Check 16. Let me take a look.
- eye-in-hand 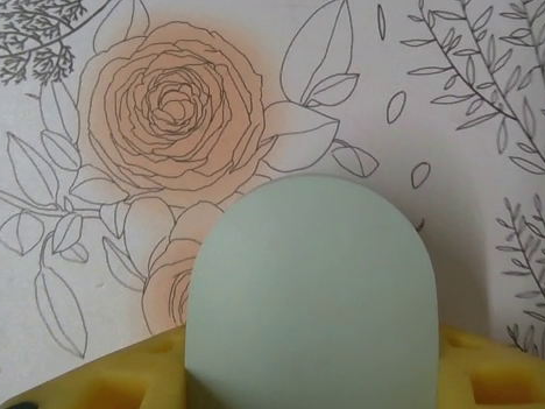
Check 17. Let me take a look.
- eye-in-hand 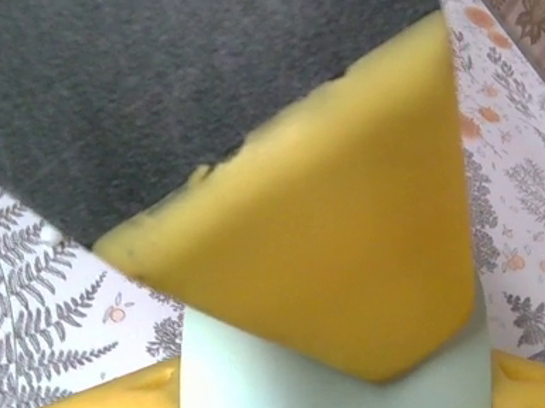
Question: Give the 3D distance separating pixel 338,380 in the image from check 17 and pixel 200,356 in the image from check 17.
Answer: Close to 1.9 cm.

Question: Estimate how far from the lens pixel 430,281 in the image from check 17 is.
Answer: Estimated at 5.9 cm.

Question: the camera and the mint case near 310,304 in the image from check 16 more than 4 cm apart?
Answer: yes

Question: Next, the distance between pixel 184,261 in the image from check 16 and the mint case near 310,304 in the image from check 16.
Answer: Estimated: 3.8 cm.

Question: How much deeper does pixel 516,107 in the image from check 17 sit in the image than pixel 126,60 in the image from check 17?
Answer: I'd say 48.2 cm.

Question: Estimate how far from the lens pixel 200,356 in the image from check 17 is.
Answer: I'd say 7.7 cm.

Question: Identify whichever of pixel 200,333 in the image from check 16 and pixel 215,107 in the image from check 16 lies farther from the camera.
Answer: pixel 215,107 in the image from check 16

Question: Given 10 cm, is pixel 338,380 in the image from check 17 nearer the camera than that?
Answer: yes

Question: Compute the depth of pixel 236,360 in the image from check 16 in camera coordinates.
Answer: It's 7.3 cm away.

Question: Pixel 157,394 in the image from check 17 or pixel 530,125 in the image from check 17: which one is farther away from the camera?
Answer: Pixel 530,125 in the image from check 17 lies farther out.

